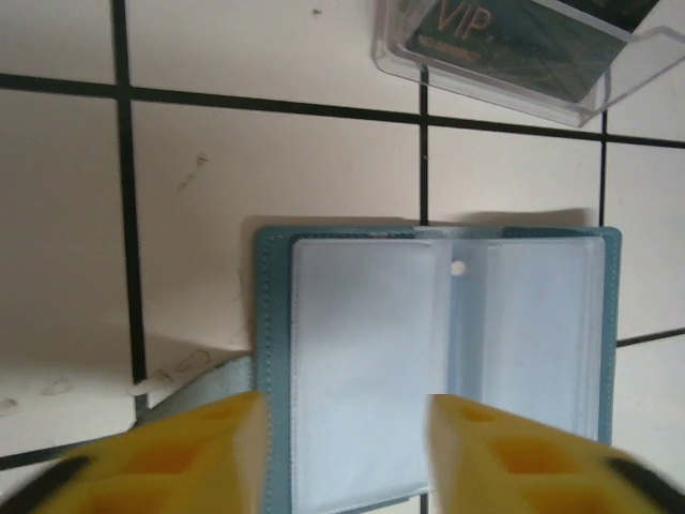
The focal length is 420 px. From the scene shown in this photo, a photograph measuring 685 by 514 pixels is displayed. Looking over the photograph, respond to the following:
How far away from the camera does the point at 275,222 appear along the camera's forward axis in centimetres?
13.7

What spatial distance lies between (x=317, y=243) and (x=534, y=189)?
4.01 inches

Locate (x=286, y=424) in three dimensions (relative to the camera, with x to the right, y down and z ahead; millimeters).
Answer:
(-18, 54, 138)

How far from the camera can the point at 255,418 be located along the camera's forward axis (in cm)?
8.1

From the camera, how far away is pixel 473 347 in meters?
0.163

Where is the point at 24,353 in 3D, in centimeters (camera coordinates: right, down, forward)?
(-8.5, 2.5, 11.3)

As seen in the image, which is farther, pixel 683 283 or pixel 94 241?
pixel 683 283

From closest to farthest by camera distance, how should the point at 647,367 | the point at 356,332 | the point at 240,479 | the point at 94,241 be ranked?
the point at 240,479, the point at 94,241, the point at 356,332, the point at 647,367

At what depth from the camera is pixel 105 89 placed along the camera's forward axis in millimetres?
115

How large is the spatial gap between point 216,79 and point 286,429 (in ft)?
0.368

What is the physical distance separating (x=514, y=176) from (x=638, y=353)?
12.5cm

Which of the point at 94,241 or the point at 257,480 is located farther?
the point at 94,241

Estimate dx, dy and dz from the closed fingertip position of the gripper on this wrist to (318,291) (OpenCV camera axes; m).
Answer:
(-0.009, -0.023, 0.050)

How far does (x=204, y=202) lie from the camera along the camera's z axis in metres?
0.128

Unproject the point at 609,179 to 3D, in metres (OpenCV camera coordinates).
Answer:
(0.128, -0.038, 0.199)

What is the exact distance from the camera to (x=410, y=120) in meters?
0.154

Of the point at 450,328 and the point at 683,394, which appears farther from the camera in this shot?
the point at 683,394

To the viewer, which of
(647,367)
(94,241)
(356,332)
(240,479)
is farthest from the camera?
(647,367)

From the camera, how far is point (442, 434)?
7.7 centimetres

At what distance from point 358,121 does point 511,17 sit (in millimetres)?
58

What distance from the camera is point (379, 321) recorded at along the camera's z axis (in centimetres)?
15.0

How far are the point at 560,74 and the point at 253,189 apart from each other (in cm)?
12.9

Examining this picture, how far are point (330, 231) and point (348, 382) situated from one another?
0.052 m

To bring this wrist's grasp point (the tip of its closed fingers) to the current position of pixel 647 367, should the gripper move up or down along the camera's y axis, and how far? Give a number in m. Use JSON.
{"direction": "down", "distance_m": 0.023}

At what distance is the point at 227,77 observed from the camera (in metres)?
0.128

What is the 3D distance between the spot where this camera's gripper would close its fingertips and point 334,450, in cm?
6.0

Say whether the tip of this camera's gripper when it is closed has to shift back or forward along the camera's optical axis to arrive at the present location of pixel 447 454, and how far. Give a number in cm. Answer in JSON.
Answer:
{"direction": "back", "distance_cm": 2.1}
